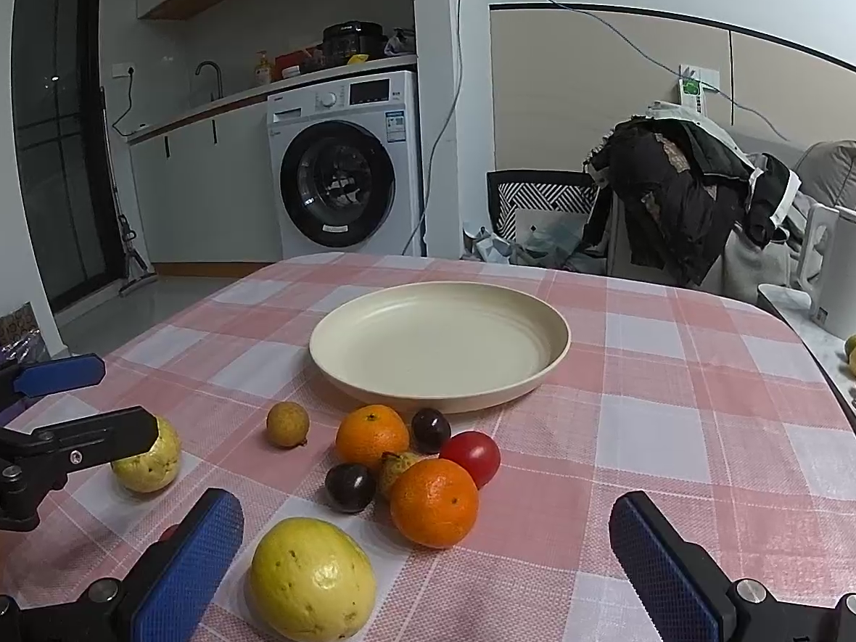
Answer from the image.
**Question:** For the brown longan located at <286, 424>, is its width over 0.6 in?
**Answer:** Yes.

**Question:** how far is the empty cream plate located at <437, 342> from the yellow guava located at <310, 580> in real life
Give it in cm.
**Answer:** 26 cm.

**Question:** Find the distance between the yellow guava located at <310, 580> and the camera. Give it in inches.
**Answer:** 6 in.

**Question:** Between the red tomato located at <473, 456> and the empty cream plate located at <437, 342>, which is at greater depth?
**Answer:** The empty cream plate.

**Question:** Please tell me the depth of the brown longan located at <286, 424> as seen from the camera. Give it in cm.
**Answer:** 27 cm.

